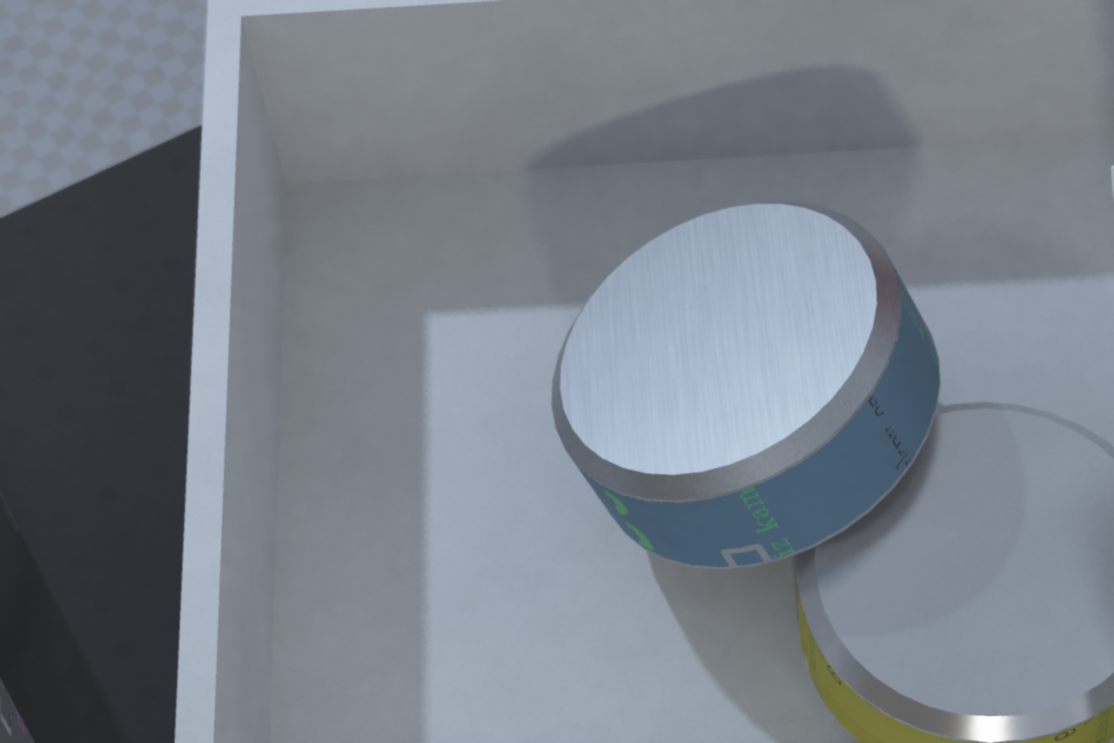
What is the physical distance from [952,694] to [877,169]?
0.165 metres

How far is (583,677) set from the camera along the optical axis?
0.778 metres

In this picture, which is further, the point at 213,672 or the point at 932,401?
the point at 932,401

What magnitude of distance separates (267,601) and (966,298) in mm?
187

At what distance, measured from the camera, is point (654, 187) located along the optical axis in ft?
2.771

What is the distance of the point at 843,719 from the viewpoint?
75.7cm

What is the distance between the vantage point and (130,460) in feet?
2.690

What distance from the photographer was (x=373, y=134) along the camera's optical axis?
32.90 inches

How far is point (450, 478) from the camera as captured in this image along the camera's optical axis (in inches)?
31.78

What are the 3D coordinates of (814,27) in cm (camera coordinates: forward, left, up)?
(80.0, -6.1, 8.2)

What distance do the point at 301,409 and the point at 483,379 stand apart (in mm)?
45

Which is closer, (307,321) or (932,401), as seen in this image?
(932,401)

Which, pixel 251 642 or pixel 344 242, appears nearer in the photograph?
pixel 251 642

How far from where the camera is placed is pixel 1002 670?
0.732 m

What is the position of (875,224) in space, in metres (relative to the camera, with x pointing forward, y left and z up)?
(0.834, -0.079, 0.037)

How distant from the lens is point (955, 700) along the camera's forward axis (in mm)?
729

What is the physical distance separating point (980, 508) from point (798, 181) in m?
0.124

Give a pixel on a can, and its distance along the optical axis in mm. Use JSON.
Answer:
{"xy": [747, 384], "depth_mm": 740}
